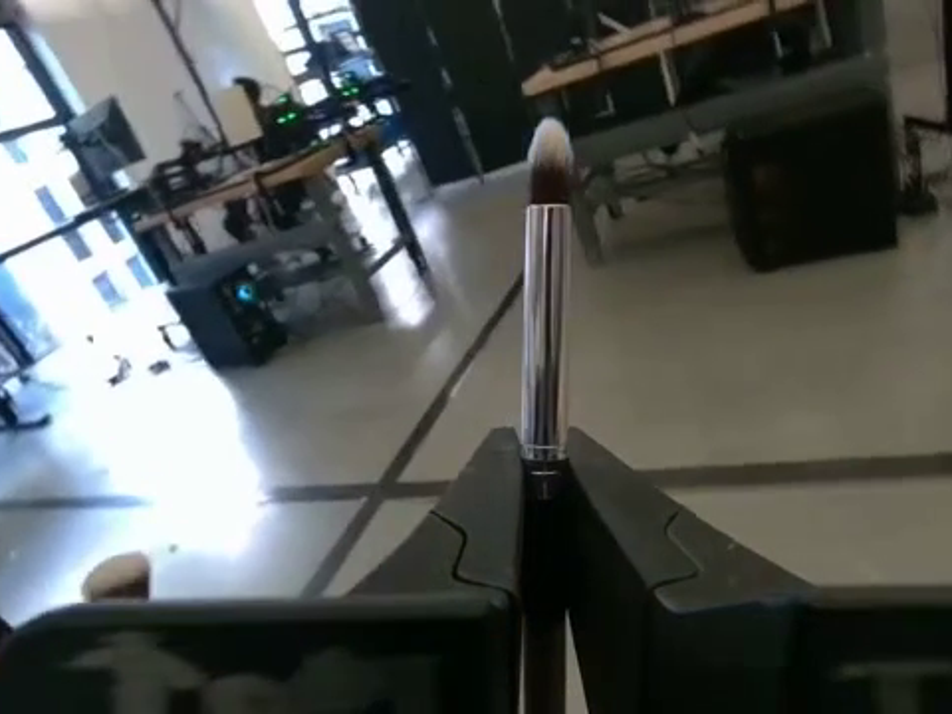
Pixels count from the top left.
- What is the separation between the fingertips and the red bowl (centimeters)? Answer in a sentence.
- There isn't a red bowl in this view.
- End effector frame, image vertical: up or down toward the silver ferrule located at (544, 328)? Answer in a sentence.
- The gripper should go up.
